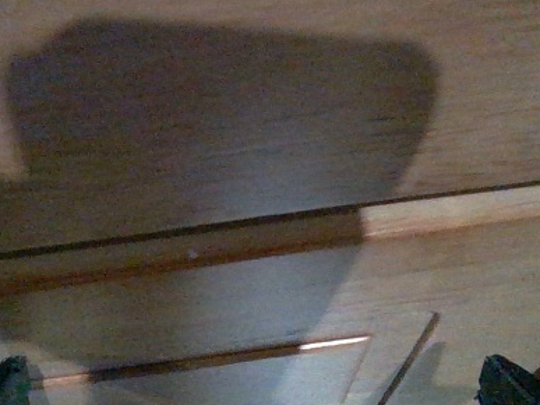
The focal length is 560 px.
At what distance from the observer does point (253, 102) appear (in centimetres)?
7.1

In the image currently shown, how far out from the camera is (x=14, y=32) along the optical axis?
6.0 cm

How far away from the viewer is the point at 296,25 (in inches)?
2.59

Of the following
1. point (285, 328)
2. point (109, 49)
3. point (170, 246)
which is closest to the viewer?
point (109, 49)

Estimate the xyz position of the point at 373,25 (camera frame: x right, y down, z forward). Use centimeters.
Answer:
(1.2, -2.0, 6.8)

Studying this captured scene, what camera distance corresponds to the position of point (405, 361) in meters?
0.13

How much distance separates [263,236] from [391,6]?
1.48 inches

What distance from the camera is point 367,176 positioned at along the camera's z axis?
0.279ft

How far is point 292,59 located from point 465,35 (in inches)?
0.83

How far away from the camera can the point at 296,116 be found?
7.4cm

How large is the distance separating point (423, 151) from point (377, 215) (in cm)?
1.3

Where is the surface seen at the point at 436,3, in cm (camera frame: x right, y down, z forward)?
(1.9, -2.2, 6.8)

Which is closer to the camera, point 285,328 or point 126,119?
point 126,119

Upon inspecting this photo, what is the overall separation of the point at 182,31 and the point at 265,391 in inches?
3.86

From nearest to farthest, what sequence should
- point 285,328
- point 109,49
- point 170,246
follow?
point 109,49 < point 170,246 < point 285,328

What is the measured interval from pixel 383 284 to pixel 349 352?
3.0 centimetres

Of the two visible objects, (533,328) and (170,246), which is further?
(533,328)

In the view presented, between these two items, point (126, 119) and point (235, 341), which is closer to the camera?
point (126, 119)

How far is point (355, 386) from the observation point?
5.60 inches

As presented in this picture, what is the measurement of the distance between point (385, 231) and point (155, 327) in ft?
0.15

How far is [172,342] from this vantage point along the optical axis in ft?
0.35

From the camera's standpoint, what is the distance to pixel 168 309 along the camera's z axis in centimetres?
9.6

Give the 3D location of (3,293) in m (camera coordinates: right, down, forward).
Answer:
(-0.043, 0.015, 0.085)
